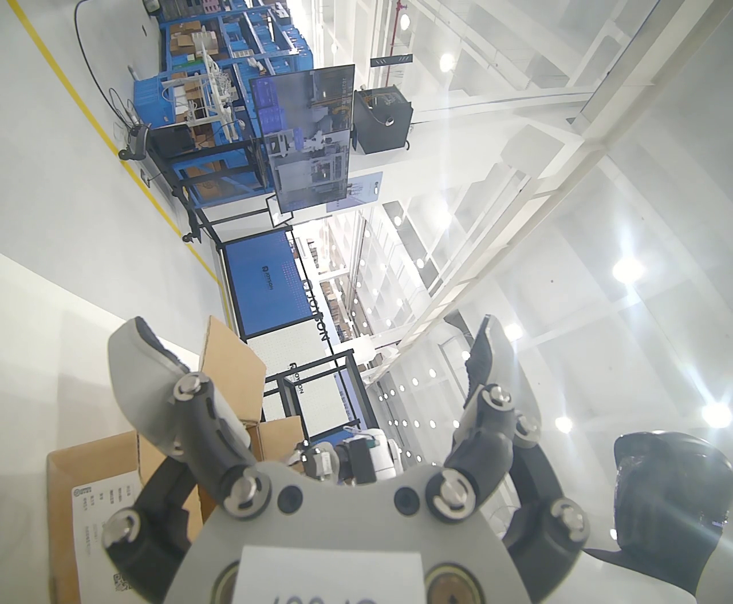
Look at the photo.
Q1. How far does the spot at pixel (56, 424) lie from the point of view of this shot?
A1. ~0.28 m.

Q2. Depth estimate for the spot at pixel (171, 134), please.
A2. ~2.19 m.

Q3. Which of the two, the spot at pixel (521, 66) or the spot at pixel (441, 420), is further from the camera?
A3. The spot at pixel (441, 420).

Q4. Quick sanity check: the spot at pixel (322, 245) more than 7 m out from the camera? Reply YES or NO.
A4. NO.

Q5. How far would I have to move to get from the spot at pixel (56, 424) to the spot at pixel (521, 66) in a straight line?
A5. ~4.15 m.

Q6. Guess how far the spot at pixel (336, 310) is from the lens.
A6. ~5.56 m.

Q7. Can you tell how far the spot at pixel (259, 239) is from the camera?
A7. ~3.94 m.

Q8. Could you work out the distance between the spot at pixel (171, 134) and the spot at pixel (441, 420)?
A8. ~6.07 m.

